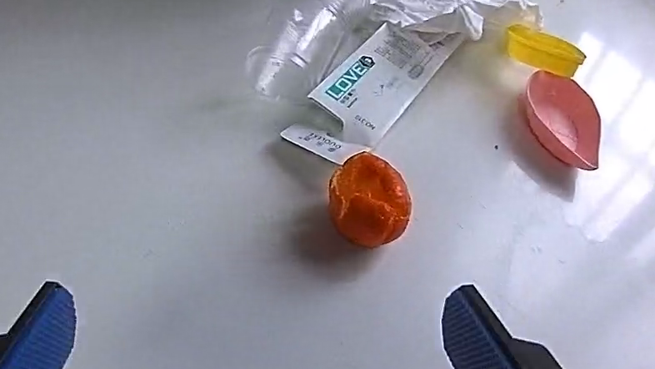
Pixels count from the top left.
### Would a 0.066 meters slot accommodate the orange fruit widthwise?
Yes.

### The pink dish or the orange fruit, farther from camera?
pink dish

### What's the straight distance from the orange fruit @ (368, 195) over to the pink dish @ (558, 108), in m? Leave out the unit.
0.198

